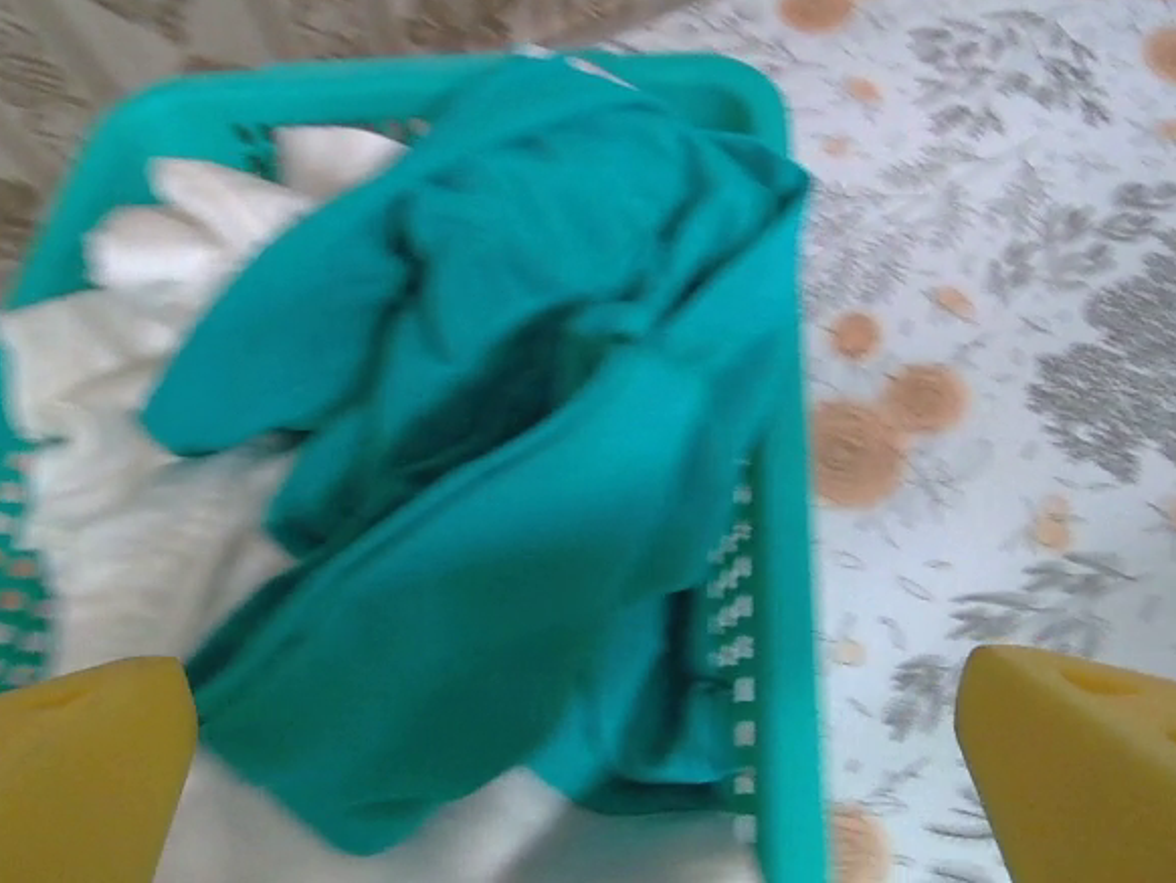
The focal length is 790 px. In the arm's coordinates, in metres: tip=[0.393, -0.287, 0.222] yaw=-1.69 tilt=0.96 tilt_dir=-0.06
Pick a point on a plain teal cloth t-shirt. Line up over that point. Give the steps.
Plain teal cloth t-shirt: at (514, 348)
Spot straight below the gripper: (619, 764)
Gap right in the picture ≈ -0.018 m
Gap up in the picture ≈ 0.088 m
Picture right, in the arm's axes = (cos(yaw), sin(yaw)) = (cos(-1.69), sin(-1.69)) = (-0.119, -0.993)
Picture up, in the arm's axes = (-sin(yaw), cos(yaw)) = (0.993, -0.119)
Move = gap right * picture right + gap up * picture up = -0.018 * (-0.119, -0.993) + 0.088 * (0.993, -0.119) = (0.090, 0.007) m
New position = tip + move = (0.393, -0.287) + (0.090, 0.007) = (0.483, -0.280) m
Length of the move = sqrt(0.090^2 + 0.007^2) = 0.090 m
Lined up to begin with (within 0.02 m)? 0.090 >= 0.02, so no
